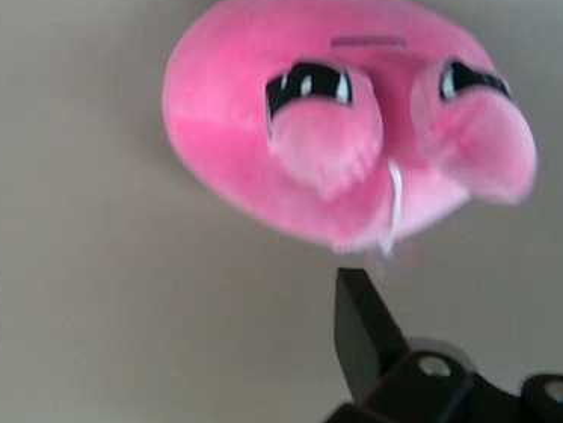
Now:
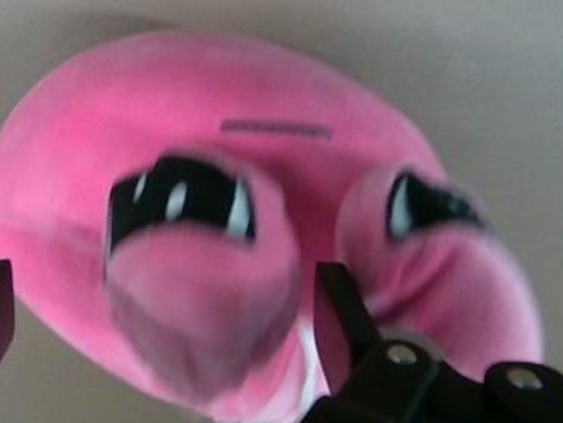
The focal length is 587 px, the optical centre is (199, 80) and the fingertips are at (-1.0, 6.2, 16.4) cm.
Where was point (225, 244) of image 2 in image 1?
[335, 105]
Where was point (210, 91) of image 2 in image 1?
[321, 19]
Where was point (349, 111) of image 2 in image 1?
[419, 27]
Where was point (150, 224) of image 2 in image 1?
[292, 99]
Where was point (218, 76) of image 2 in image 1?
[325, 9]
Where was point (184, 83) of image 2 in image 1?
[304, 16]
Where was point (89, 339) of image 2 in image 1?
[247, 188]
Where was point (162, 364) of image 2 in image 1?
[300, 188]
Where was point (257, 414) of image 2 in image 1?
[364, 231]
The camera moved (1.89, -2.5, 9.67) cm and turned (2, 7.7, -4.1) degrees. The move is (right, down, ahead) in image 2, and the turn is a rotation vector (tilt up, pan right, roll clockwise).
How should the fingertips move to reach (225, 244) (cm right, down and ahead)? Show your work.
Match in image 1: (335, 105)
Lens distortion: small
Without the rotation = (335, 105) rotated by (-2, -7.7, 4.1) degrees = (251, 132)
Parallax in y = 132 - 244 = -112 px
Pixels from centre = 132 - 80 = 52 px
Depth = (focal length * move down - pixels from centre * move ahead) / parallax = (587 * (-2.5) - 52 * 9.67) / (-112) = (-1467.5 - 502.84) / (-112) = -1970.34 / (-112) = 17.6 cm
Right of the camera = (x - centre x) * depth / focal length = (225 - 199) * 17.6 / 587 = 0.8 cm
Down from the camera = (y - centre y) * depth / focal length = (244 - 80) * 17.6 / 587 = 4.9 cm
Offset = (right, down, depth) - fingertips = (0.8, 4.9, 17.6) - (-1.0, 6.2, 16.4) = (1.8, -1.3, 1.2) cm
If I closed now, would that point be between the fingertips? maybe
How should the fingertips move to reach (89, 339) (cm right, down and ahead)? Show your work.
Match in image 1: (247, 188)
Lens distortion: small
Without the rotation = (247, 188) rotated by (-2, -7.7, 4.1) degrees = (159, 210)
Parallax in y = 210 - 339 = -129 px
Pixels from centre = 210 - 80 = 130 px
Depth = (focal length * move down - pixels from centre * move ahead) / parallax = (587 * (-2.5) - 130 * 9.67) / (-129) = (-1467.5 - 1257.1) / (-129) = -2724.6 / (-129) = 21.1 cm
Right of the camera = (x - centre x) * depth / focal length = (89 - 199) * 21.1 / 587 = -4.0 cm
Down from the camera = (y - centre y) * depth / focal length = (339 - 80) * 21.1 / 587 = 9.3 cm
Offset = (right, down, depth) - fingertips = (-4.0, 9.3, 21.1) - (-1.0, 6.2, 16.4) = (-3.0, 3.1, 4.7) cm
If I closed now, would that point be between the fingertips? no
